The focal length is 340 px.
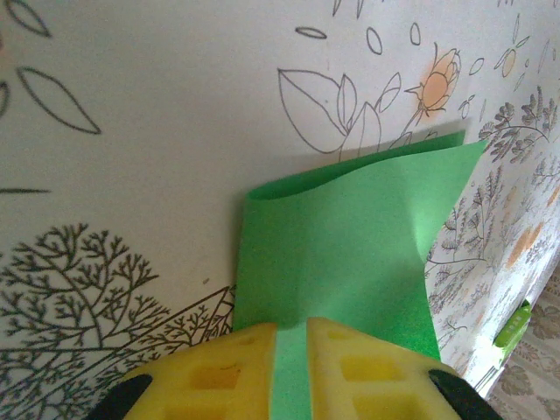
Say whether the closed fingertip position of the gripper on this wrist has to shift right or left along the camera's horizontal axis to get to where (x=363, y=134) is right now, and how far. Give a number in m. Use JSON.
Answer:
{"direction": "right", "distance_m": 0.018}

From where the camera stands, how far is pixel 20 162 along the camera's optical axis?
0.042 m

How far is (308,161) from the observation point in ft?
0.247

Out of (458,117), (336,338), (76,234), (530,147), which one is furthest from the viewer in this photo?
(530,147)

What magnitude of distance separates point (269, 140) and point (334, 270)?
4.4cm

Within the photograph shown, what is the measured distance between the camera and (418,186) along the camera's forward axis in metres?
0.107

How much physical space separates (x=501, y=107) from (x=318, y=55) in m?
0.106

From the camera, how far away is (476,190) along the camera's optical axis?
0.153 meters

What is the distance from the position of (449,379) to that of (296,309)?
0.039 m

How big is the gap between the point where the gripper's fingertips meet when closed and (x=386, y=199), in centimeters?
4.7

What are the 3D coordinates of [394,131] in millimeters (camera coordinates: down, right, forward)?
(-21, 30, 92)

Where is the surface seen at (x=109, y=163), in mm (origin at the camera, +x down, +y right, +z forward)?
(-7, -25, 49)

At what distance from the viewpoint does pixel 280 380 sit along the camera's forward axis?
3.72 inches

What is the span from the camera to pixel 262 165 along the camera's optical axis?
0.221 ft

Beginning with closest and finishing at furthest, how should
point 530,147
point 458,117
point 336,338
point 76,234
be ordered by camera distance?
point 76,234, point 336,338, point 458,117, point 530,147

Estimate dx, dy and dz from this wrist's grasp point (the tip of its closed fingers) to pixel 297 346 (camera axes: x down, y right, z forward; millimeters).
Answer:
(3, 2, 0)

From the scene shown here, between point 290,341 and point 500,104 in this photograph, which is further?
point 500,104

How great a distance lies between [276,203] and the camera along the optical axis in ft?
0.232

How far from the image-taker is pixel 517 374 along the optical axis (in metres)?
0.640

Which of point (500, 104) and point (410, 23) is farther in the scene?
point (500, 104)

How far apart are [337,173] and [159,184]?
44 millimetres

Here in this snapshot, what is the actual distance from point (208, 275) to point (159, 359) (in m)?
0.020

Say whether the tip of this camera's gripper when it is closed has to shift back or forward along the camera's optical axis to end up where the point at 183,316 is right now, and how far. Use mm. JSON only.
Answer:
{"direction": "back", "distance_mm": 24}

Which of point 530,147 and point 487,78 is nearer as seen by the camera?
point 487,78

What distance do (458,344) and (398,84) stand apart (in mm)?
263

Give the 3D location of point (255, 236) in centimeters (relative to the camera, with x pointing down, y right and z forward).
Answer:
(0.5, -0.6, 7.1)

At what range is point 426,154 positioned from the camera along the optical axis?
0.104m
